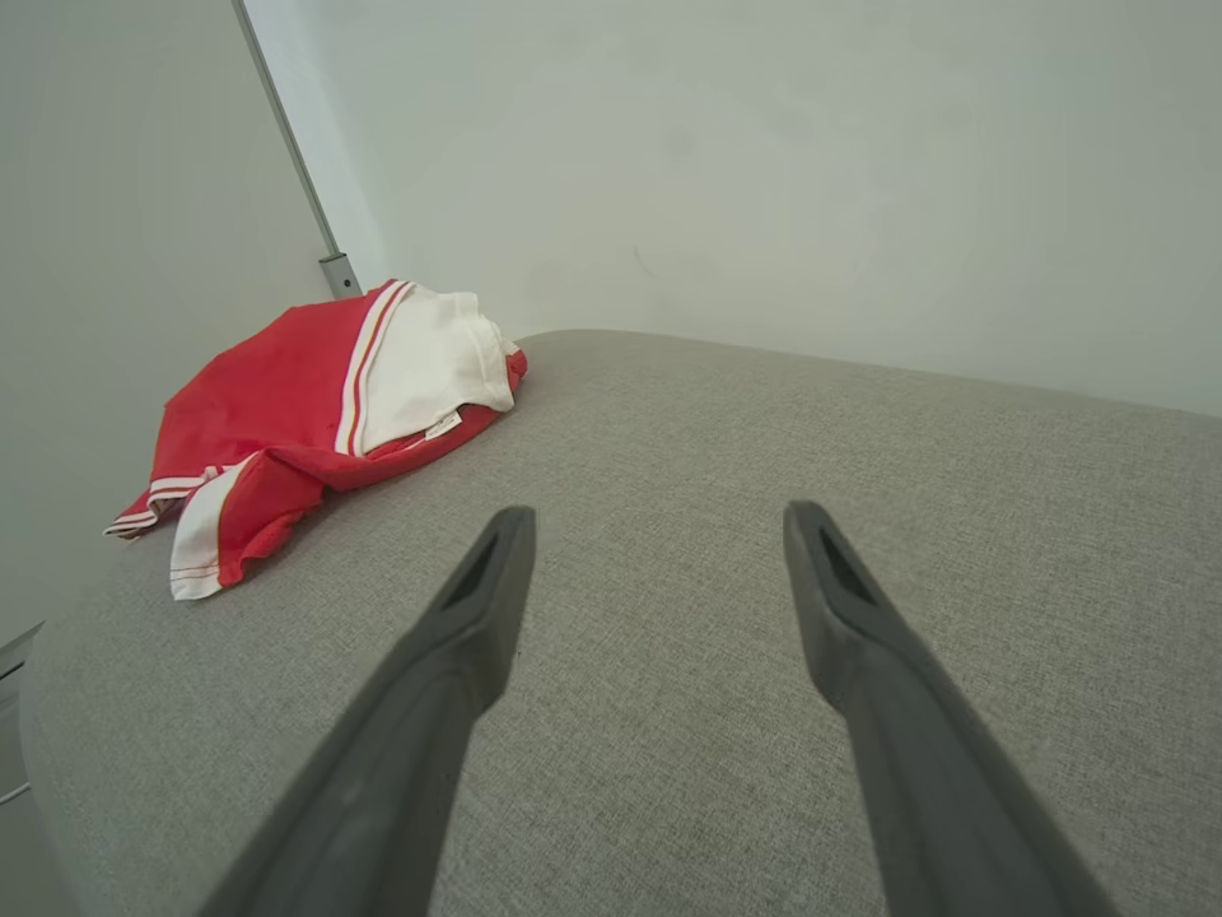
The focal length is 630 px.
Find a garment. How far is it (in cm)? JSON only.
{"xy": [378, 373], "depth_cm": 39.9}
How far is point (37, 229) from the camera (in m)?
0.677
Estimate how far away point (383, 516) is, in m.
0.334
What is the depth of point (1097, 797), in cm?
15.9
